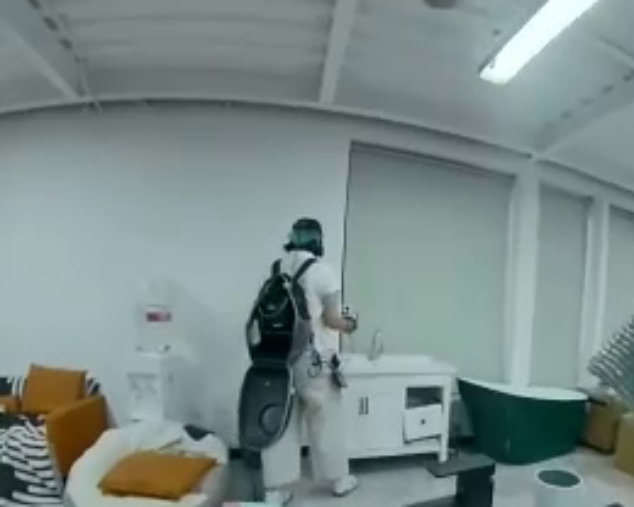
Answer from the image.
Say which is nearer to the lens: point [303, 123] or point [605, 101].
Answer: point [605, 101]
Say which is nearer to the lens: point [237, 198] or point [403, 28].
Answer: point [403, 28]
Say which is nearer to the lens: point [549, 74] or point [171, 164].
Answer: point [549, 74]
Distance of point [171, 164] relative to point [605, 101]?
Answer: 3.28 metres
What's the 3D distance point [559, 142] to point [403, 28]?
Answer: 1.60 metres
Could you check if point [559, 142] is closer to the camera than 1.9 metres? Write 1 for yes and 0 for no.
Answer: 0
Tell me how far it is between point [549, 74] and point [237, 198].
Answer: 2.46 metres
